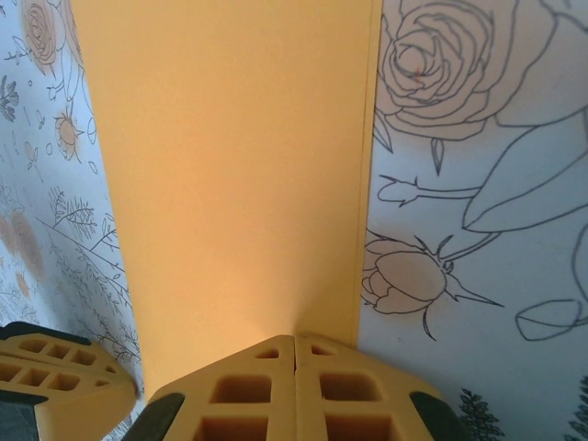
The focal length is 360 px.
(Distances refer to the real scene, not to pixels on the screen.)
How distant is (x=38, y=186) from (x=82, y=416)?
0.111 metres

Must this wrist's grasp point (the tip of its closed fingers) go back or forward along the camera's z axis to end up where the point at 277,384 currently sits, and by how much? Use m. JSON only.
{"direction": "back", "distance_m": 0.026}

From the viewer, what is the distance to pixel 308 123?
7.2 cm

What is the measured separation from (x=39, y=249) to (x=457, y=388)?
0.230 metres

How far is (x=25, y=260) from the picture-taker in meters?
0.235

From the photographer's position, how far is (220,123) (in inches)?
3.41

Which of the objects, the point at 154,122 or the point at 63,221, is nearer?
the point at 154,122

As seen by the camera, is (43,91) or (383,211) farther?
(43,91)

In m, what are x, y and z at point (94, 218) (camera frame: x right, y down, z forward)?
(-0.083, -0.001, 0.149)

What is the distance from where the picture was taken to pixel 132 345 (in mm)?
162

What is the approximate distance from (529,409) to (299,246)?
52 mm

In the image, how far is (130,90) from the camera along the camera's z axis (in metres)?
0.106

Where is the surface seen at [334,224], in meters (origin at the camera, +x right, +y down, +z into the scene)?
(0.008, 0.001, 0.075)

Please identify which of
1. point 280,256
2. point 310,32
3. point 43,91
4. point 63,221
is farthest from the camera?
point 63,221

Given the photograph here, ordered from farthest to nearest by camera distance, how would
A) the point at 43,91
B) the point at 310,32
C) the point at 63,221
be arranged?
the point at 63,221 > the point at 43,91 > the point at 310,32

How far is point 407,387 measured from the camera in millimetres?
66

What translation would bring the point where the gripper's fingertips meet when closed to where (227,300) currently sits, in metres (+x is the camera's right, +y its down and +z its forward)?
(-0.020, -0.011, 0.012)

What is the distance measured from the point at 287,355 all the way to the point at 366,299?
0.021 meters

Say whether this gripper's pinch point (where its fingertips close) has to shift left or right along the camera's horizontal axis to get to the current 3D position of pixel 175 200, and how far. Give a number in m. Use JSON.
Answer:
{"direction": "left", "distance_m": 0.036}

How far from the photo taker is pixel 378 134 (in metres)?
0.064

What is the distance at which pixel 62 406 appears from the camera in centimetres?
14.2

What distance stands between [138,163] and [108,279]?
7.0 cm

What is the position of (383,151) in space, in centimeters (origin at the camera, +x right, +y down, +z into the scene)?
(1.6, -1.2, 6.5)

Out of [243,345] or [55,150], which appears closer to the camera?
[243,345]

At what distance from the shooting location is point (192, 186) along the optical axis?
10.0 cm

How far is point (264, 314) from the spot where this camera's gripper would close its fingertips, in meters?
0.013

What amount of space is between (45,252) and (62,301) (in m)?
0.031
